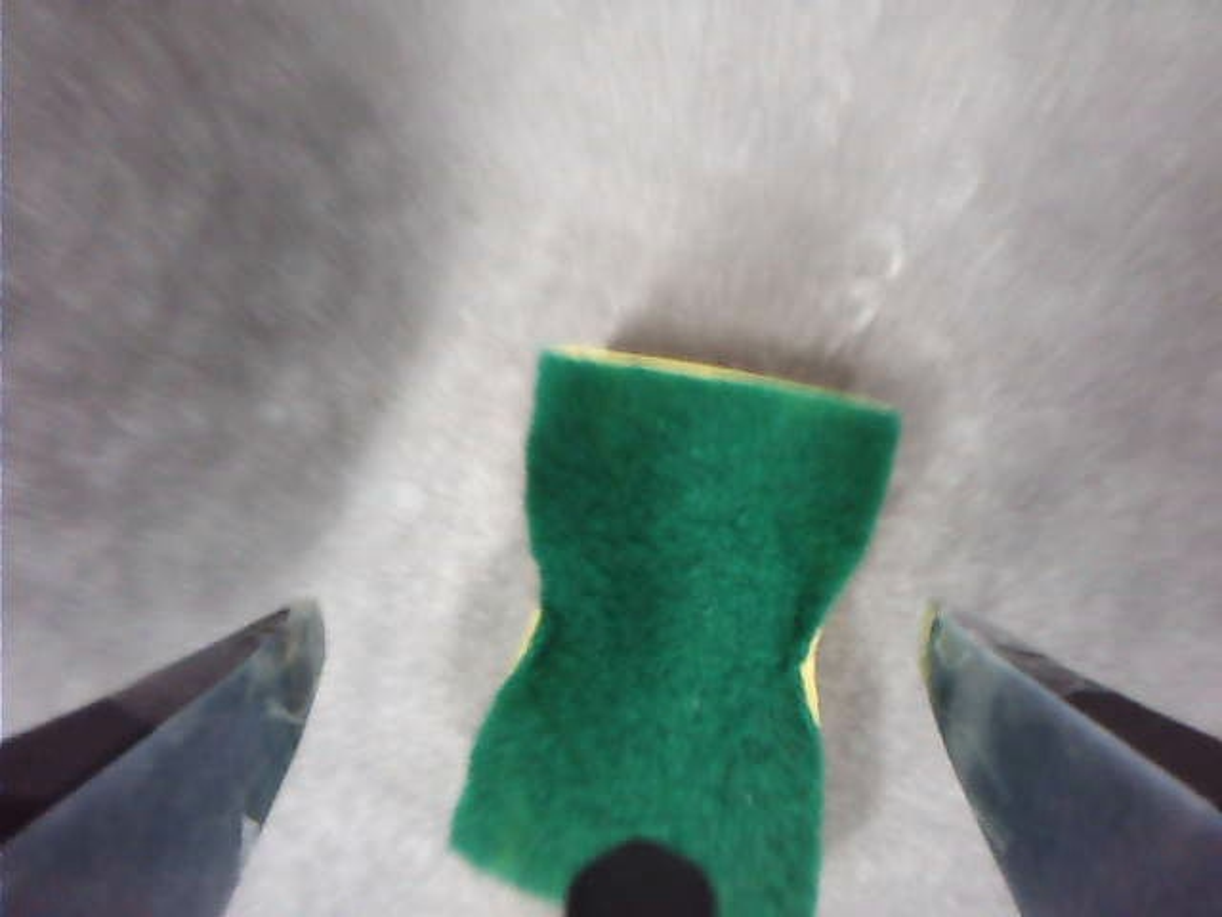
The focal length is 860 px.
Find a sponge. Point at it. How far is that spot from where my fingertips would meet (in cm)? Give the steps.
Where the fingertips would meet: at (625, 622), depth: about 13.4 cm
Sponge: at (701, 497), depth: about 15.1 cm
Ahead = object depth - fingertip depth = 15.1 - 13.4 = 1.7 cm
Right of the fingertips: about 1.3 cm
Down from the fingertips: about -1.9 cm
Total distance = sqrt(ahead^2 + right^2 + down^2) = sqrt(1.7^2 + 1.3^2 + (-1.9)^2) = 2.9 cm
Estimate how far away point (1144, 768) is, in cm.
6.9
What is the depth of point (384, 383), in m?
0.198
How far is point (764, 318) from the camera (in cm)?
18.5
